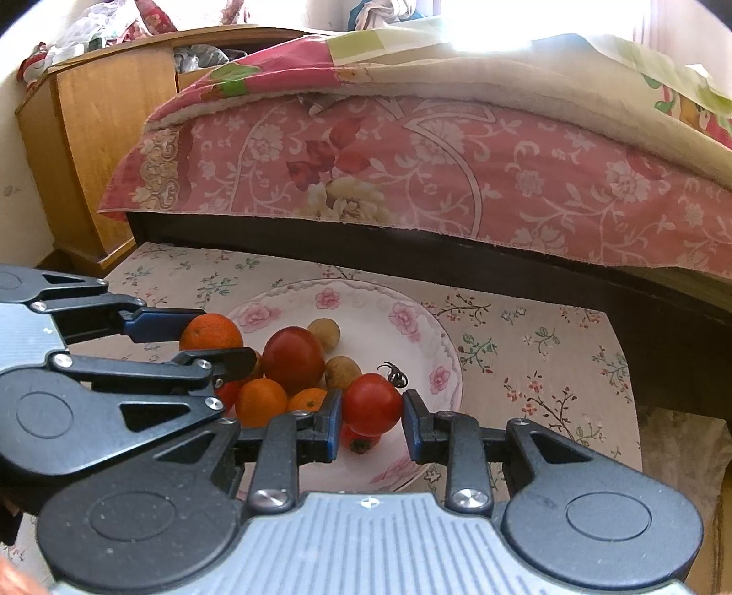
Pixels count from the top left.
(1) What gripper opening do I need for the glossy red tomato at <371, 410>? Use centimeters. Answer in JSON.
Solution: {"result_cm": 2.5}
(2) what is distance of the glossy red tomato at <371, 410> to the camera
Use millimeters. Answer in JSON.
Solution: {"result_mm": 134}
